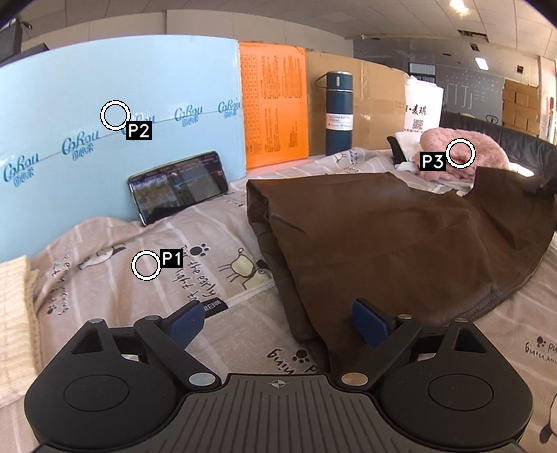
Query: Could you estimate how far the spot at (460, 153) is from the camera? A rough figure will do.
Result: 14 inches.
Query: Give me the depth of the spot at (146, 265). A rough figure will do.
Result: 9 inches.
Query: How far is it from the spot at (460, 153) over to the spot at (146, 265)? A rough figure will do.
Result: 20 inches.
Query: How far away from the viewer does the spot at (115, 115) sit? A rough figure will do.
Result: 10 inches.
